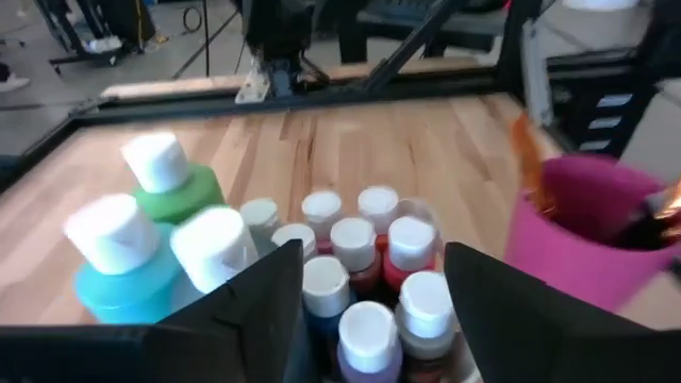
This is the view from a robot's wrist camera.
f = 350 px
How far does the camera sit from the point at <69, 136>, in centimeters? Depth: 56.1 centimeters.
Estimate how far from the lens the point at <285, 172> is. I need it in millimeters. About 437 millimeters.
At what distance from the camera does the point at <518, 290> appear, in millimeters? I'd estimate 71 millimeters.
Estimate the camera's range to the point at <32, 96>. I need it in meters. 2.998 meters or so.
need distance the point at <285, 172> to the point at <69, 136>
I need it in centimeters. Estimated: 40.3 centimeters.
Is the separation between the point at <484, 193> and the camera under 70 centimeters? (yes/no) Yes
